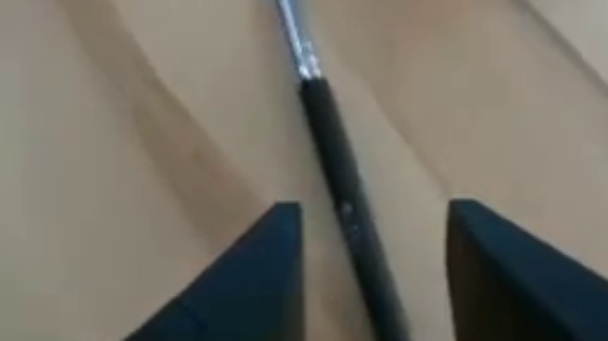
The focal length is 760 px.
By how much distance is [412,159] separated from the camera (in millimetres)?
187

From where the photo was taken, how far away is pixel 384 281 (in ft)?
0.56

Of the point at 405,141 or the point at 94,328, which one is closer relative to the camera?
the point at 94,328

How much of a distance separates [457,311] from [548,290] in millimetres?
25

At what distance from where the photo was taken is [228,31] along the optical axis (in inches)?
7.85

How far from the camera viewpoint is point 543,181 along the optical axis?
0.19 meters

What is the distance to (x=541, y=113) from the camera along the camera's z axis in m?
0.19

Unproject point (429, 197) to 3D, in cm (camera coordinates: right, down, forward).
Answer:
(3.0, 0.6, 18.3)

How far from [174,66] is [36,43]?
3.6cm

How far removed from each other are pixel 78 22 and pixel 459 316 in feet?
0.46

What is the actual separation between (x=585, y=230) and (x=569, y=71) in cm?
4.4

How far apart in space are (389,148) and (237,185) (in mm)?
38

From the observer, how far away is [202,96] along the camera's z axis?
7.52 inches

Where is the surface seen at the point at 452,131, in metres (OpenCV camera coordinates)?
(0.037, -0.010, 0.190)

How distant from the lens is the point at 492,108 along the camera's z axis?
194 millimetres

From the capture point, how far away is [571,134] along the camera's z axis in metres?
0.19

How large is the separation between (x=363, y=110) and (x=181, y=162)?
0.05m

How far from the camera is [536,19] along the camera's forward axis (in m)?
0.21

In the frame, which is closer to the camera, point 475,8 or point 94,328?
point 94,328

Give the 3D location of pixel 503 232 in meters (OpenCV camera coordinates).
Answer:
(0.025, 0.007, 0.094)
